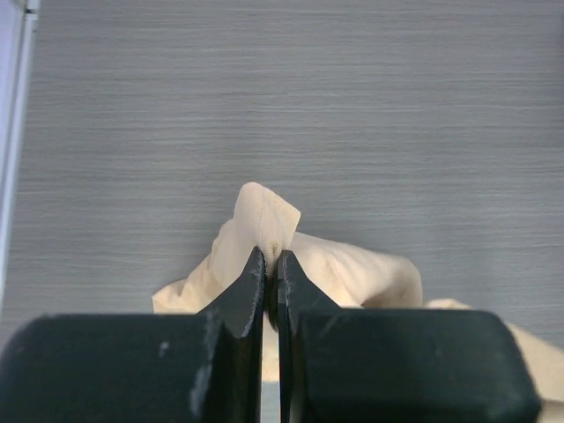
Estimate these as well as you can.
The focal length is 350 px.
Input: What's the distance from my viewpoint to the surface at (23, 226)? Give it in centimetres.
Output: I'd estimate 47.7 centimetres.
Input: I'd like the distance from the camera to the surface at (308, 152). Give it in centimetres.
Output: Depth: 50.9 centimetres.
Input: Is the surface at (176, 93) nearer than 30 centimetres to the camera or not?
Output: No.
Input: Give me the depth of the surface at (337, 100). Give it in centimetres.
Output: About 52.5 centimetres from the camera.
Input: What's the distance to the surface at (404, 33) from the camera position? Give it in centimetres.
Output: Around 54.9 centimetres.
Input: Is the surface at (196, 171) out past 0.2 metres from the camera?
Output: Yes.
